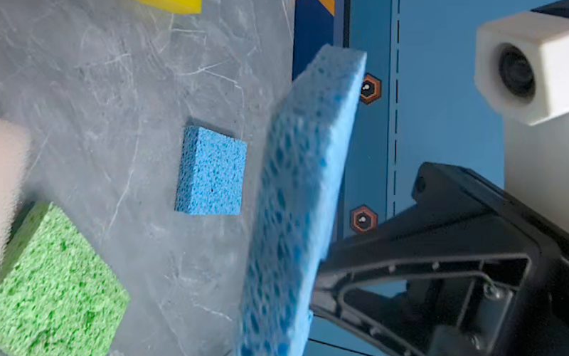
<question>So which is further, the point at 187,331 or the point at 378,179?</question>
<answer>The point at 378,179</answer>
<question>Distance of the point at 191,293 from the lens?</question>
<answer>49.8 centimeters</answer>
<question>From the point at 215,181, how far is the point at 88,283?</question>
<answer>19.7 centimeters</answer>
<question>Please tell me the depth of the point at 215,181 as seen from the camera.</question>
<answer>48.8 centimeters</answer>
<question>Please tell me whether the point at 88,283 or the point at 403,57 is farther from the camera.</question>
<answer>The point at 403,57</answer>
<question>Now find how far the point at 191,293 is from the point at 410,124.</question>
<answer>44.6 centimeters</answer>
